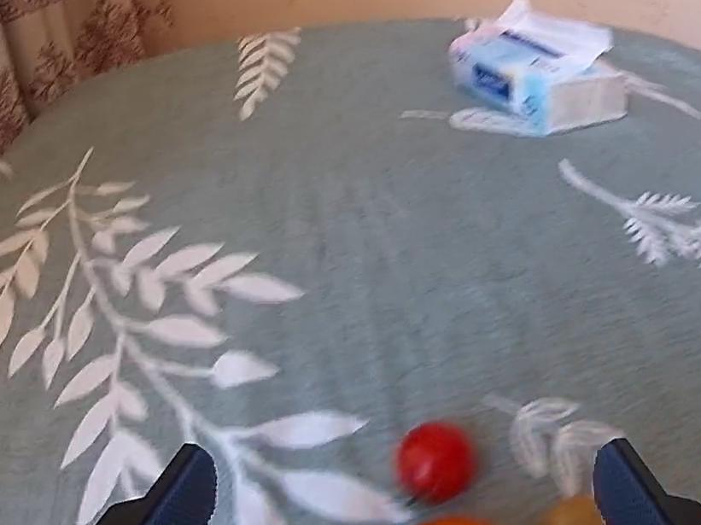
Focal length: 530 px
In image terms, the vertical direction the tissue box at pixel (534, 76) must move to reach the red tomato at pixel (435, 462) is down.
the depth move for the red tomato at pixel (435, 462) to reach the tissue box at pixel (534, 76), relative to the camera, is farther
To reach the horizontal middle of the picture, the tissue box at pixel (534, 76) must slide left.
